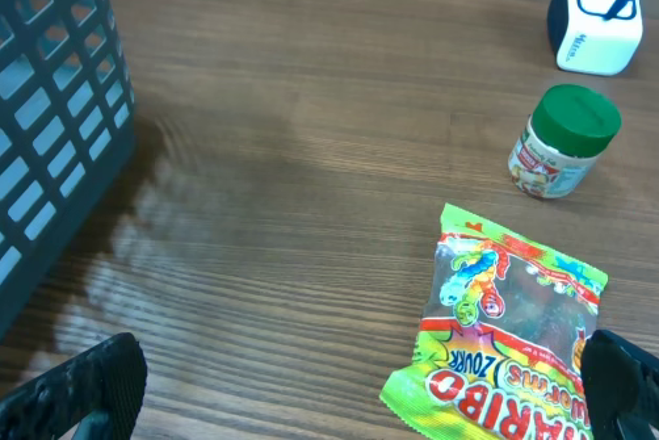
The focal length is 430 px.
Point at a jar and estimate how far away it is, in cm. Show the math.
Position in the image: (573, 125)
Edges: (523, 191), (596, 92)
Size in the image = √((596 − 523)² + (191 − 92)²) = 123 px
Real size ≈ 10.3 cm
Depth = focal length × real size ÷ size in the image = 430 × 10.3 ÷ 123 = 36.0 cm
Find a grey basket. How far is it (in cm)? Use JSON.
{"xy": [40, 96], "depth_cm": 25.4}
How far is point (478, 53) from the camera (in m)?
0.530
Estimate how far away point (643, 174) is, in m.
0.431
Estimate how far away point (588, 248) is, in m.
0.368
